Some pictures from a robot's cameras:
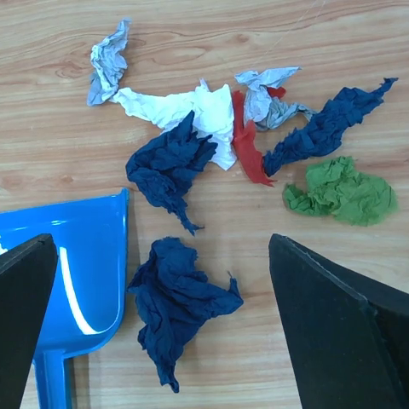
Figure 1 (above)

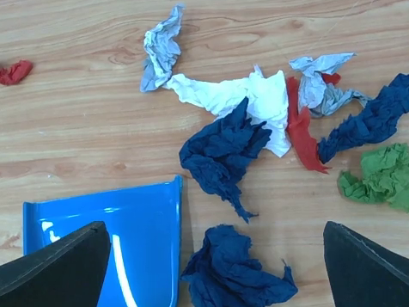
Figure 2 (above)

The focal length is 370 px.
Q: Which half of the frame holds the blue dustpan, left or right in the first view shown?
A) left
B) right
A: A) left
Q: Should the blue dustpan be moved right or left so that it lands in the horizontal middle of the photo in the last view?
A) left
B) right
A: B) right
